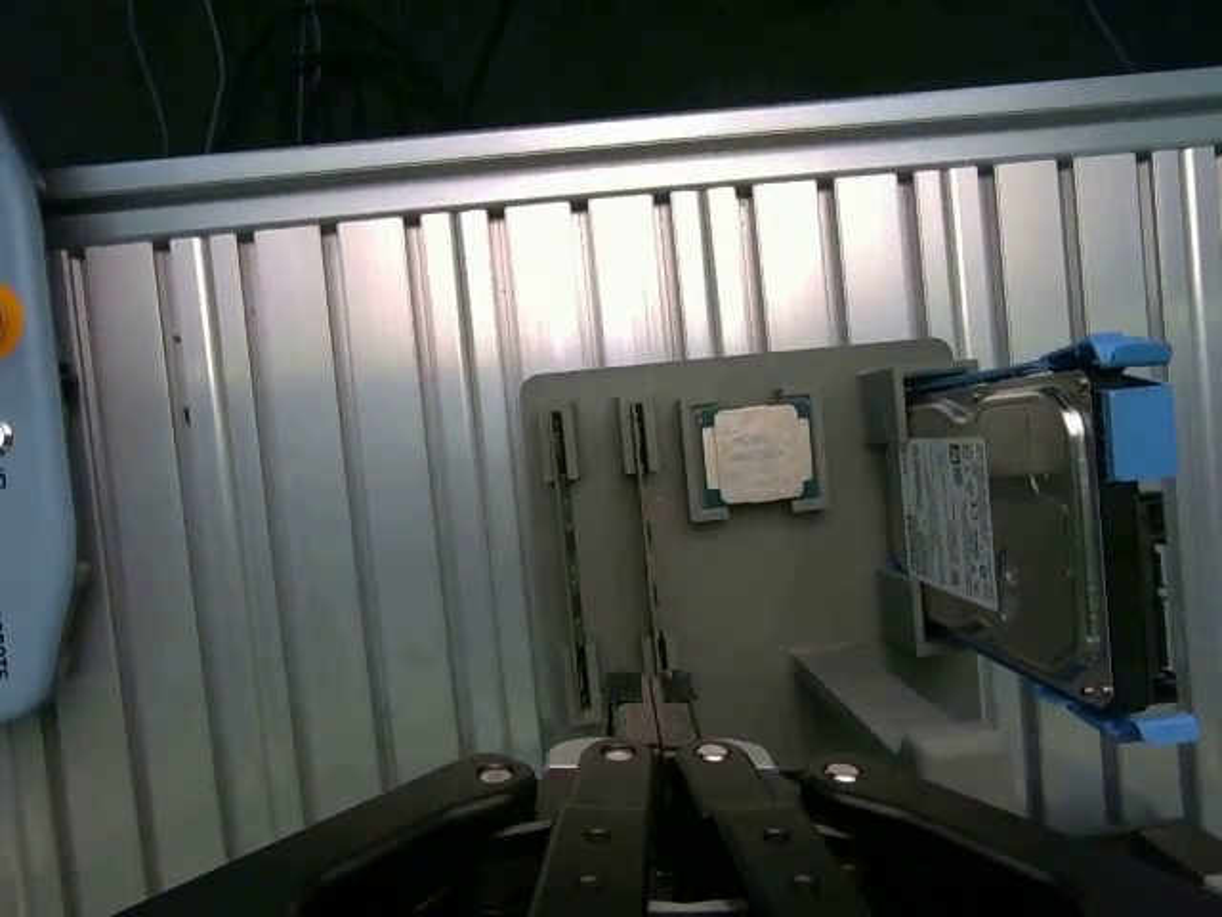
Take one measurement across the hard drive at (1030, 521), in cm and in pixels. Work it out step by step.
Real span ≈ 10.0 cm
Edges: (1020, 376), (1042, 683)
Span in the image = √((1042 − 1020)² + (683 − 376)²) = 308 px
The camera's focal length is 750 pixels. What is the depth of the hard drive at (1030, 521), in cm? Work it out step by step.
Distance = focal length × real span / span in the image = 750 × 10.0 / 308 = 24.4 cm
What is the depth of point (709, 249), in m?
0.363
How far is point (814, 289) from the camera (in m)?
0.363
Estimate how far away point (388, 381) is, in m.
0.360
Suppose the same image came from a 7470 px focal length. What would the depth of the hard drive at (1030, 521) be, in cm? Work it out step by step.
Distance = focal length × real span / span in the image = 7470 × 10.0 / 308 = 242.5 cm
